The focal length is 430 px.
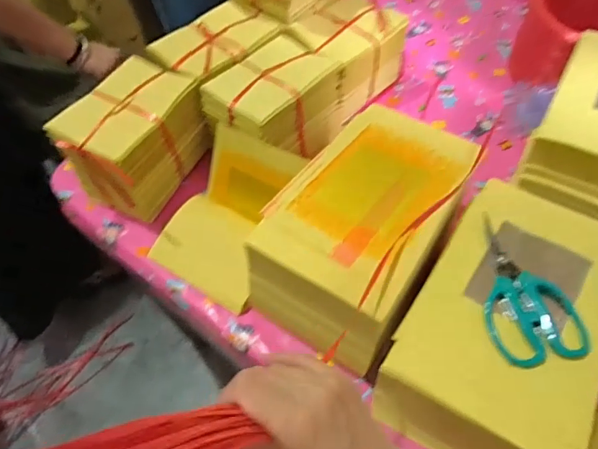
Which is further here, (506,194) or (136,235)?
(136,235)

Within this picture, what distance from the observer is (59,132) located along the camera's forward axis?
53.6cm

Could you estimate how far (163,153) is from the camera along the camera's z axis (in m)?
0.580

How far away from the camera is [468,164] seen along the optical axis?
1.536 feet

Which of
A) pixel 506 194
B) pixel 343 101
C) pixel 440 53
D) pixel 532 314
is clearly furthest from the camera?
pixel 440 53

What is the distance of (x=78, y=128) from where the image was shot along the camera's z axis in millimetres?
549

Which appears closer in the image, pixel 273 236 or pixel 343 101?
pixel 273 236

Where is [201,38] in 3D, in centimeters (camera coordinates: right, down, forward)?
(-14.2, -27.1, 63.0)

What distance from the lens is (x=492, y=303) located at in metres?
0.401

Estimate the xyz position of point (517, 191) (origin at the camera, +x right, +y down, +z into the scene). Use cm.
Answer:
(24.1, -3.6, 47.0)

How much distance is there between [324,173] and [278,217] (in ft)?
0.249

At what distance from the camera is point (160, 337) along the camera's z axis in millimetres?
1266

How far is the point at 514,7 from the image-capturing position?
0.849 meters

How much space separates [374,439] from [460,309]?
0.581 ft

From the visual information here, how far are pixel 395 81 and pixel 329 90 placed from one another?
19.2 centimetres

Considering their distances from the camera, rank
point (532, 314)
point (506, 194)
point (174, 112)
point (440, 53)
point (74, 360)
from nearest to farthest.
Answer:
1. point (532, 314)
2. point (506, 194)
3. point (174, 112)
4. point (440, 53)
5. point (74, 360)

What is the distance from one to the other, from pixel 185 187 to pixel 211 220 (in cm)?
7.1

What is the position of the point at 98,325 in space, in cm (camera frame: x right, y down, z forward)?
(-59.0, 29.6, 130.3)

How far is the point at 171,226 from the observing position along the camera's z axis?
584 mm

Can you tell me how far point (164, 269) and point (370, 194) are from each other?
292 millimetres

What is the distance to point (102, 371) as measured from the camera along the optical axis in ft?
4.068

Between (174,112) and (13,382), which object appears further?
(13,382)

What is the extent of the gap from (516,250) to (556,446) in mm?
175
